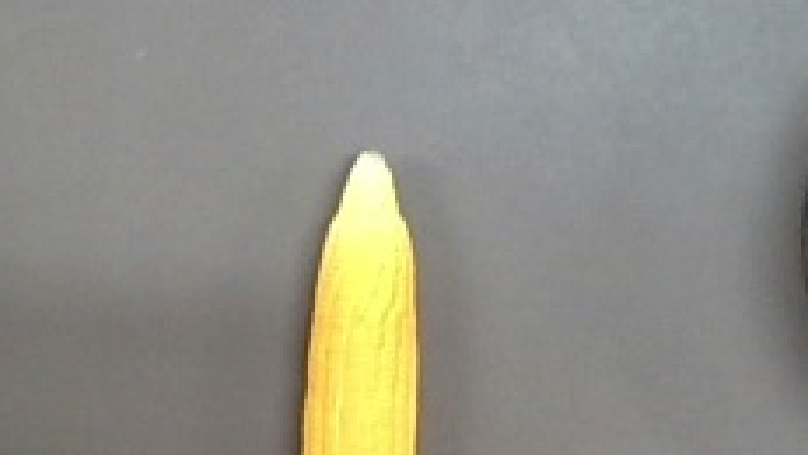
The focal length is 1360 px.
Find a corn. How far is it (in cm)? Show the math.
Position in the image: (362, 390)
Edge pixels: (309, 383), (417, 387)
Apparent span = sqrt((417 - 309)**2 + (387 - 383)**2) = 108 px
Physical span ~ 4.6 cm
Distance = focal length * physical span / apparent span = 1360 * 4.6 / 108 = 57.9 cm
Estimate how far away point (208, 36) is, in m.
0.593
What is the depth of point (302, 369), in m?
0.615
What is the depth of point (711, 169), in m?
0.594
